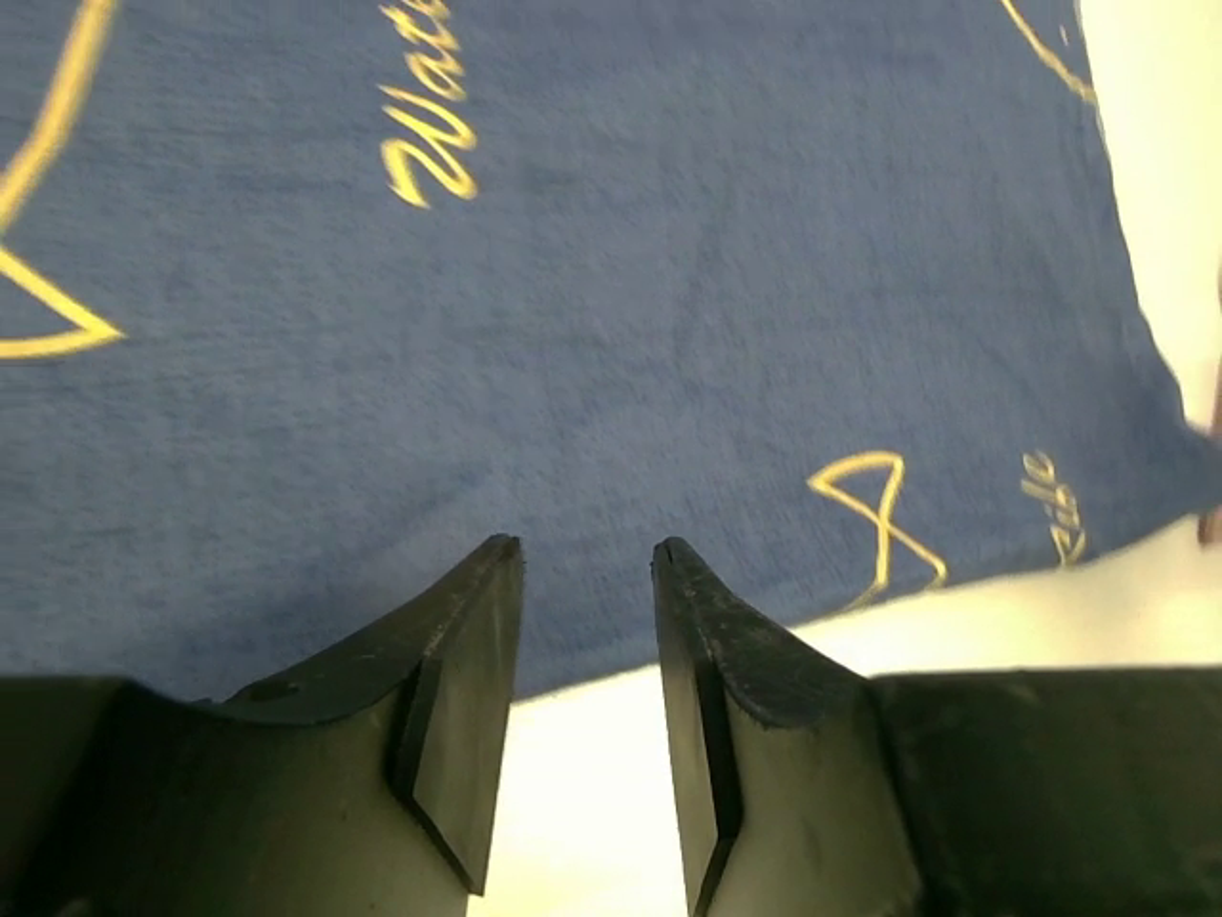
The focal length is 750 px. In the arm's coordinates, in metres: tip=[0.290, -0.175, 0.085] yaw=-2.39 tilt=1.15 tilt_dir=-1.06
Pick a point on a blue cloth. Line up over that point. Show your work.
Blue cloth: at (375, 287)
Where the gripper would land: (478, 572)
Offset right in the image ≈ -0.034 m
Offset up in the image ≈ 0.076 m
Image right, in the arm's axes = (cos(yaw), sin(yaw)) = (cos(-2.39), sin(-2.39)) = (-0.731, -0.683)
Image up, in the arm's axes = (-sin(yaw), cos(yaw)) = (0.683, -0.731)
Move = offset right × image right + offset up × image up = -0.034 × (-0.731, -0.683) + 0.076 × (0.683, -0.731) = (0.077, -0.032) m
Target = tip + move = (0.290, -0.175) + (0.077, -0.032) = (0.367, -0.207) m
Length of the move = √(0.077² + (-0.032)²) = 0.083 m
Already lined up (within 0.02 m)? 0.083 ≥ 0.02, so no
